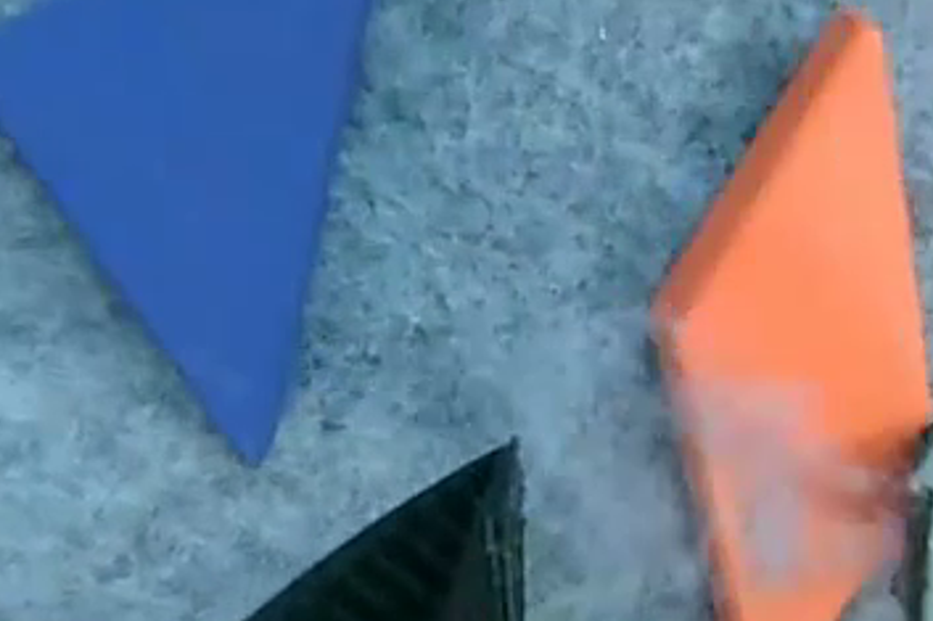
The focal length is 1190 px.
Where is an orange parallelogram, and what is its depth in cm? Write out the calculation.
Pixel: (799, 336)
Edges: (667, 380), (924, 348)
Apparent size = sqrt((924 - 667)^2 + (380 - 348)^2) = 259 px
Actual size ≈ 2.5 cm
Distance from the camera = focal length * actual size / apparent size = 1190 * 2.5 / 259 = 11.5 cm
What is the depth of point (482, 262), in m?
0.12
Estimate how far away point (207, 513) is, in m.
0.13
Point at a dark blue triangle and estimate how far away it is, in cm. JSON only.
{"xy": [204, 99], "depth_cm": 10.3}
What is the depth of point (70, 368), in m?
0.12
